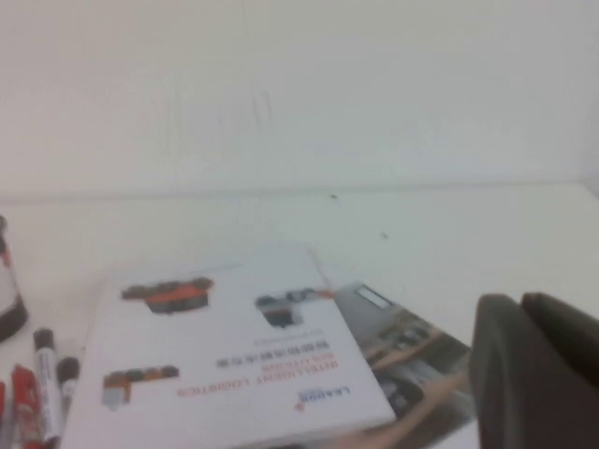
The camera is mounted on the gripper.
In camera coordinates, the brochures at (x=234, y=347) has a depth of 0.467m.
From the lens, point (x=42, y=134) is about 0.774m away.
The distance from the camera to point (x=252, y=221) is 0.708m.
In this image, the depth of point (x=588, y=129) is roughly 0.743m.
